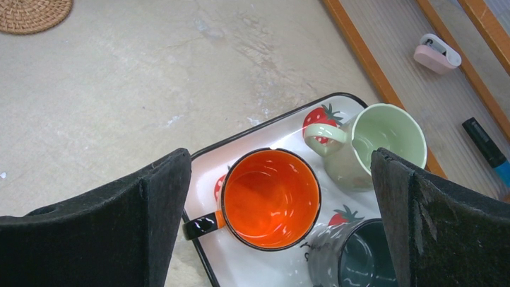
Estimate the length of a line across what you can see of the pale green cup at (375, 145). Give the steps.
Real span ≈ 11.4 cm
Edge pixels: (324, 162), (421, 131)
Span in pixels = √((421 - 324)² + (162 - 131)²) = 102 px
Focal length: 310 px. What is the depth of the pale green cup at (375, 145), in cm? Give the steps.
Distance from the camera = focal length · real span / span in pixels = 310 · 11.4 / 102 = 34.6 cm
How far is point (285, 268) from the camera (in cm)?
32.9
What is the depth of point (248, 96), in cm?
38.6
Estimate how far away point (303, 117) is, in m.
0.388
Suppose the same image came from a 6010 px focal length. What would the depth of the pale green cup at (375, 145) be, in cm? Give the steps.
Distance from the camera = focal length · real span / span in pixels = 6010 · 11.4 / 102 = 671.7 cm
